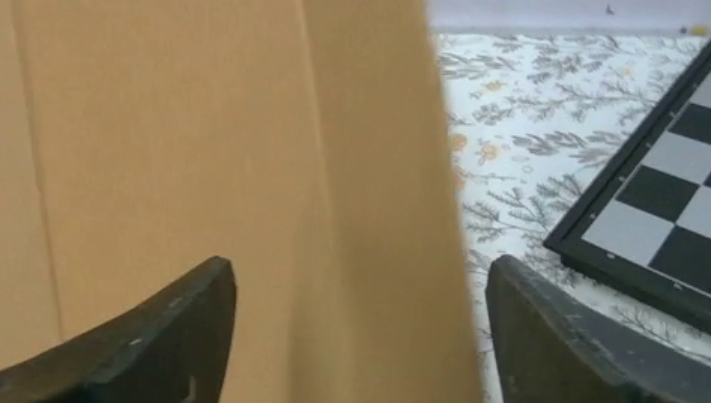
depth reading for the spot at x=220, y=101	17.3cm
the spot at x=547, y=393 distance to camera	10.2cm
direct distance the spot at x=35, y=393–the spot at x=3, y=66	18.9cm
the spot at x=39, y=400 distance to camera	6.8cm
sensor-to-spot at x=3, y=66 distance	22.7cm
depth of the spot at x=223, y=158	17.5cm
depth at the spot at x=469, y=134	45.7cm
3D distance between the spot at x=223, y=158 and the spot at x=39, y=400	11.2cm
